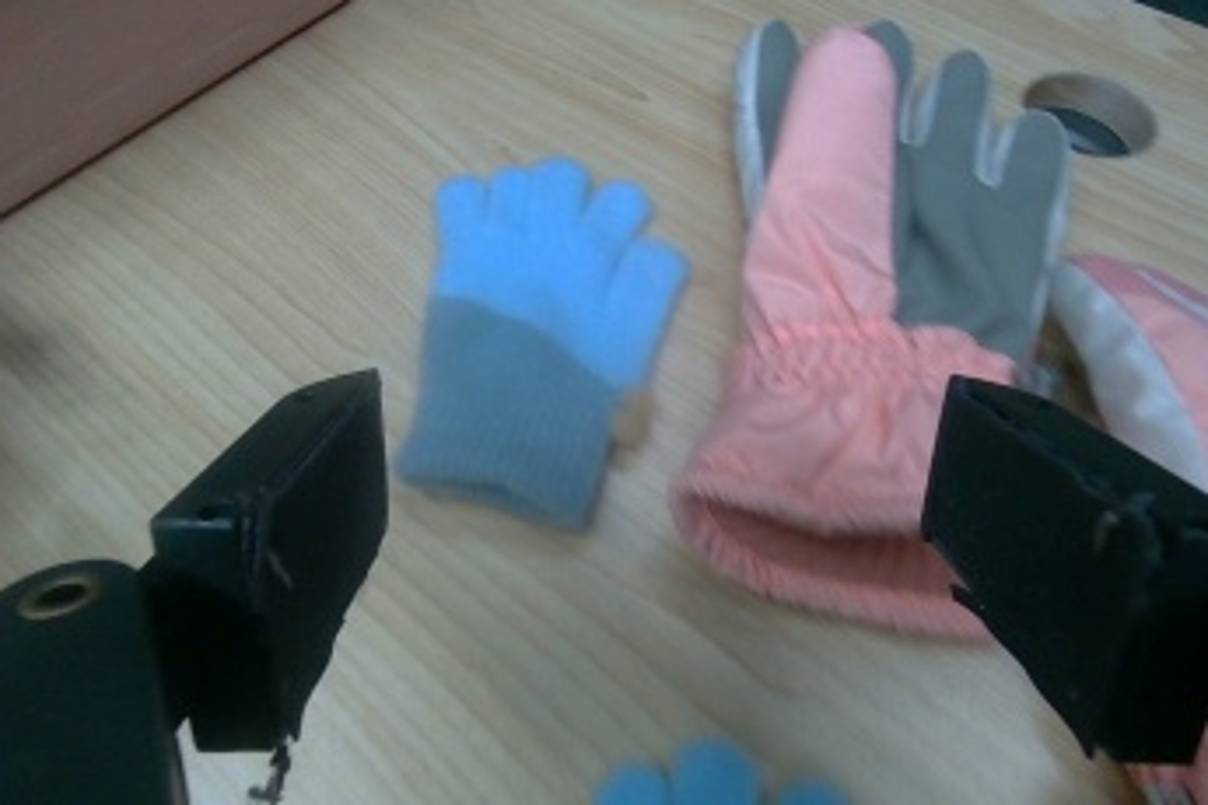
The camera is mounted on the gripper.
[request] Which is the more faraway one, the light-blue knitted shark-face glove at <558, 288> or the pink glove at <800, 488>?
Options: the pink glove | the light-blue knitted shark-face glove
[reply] the light-blue knitted shark-face glove
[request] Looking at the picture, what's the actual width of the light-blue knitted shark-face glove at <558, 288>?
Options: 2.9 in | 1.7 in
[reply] 2.9 in
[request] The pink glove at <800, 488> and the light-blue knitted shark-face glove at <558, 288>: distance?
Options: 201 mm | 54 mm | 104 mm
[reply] 104 mm
